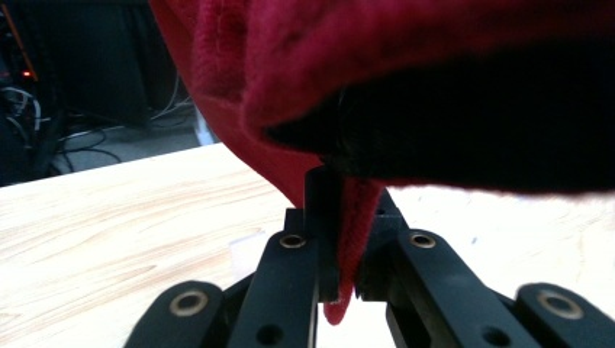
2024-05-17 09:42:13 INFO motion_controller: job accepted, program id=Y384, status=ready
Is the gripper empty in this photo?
No, the gripper is pinching some fabric.
Depth ordering question: the spot at pixel (190,241) in front of the red cloth near (348,224) relative to the camera?
No
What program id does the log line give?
Program id Y384
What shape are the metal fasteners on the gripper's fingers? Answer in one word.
Round
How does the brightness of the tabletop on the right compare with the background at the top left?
The tabletop on the right is very bright and washed out, while the top left background is dark.
